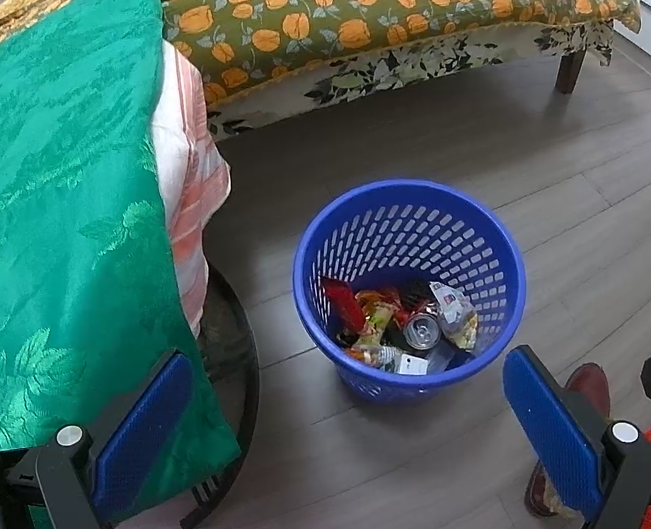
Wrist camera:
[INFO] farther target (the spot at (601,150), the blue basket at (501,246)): spot at (601,150)
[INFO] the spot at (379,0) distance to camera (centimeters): 49.1
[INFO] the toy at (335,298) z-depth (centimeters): not in frame
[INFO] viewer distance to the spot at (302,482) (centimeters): 51.8
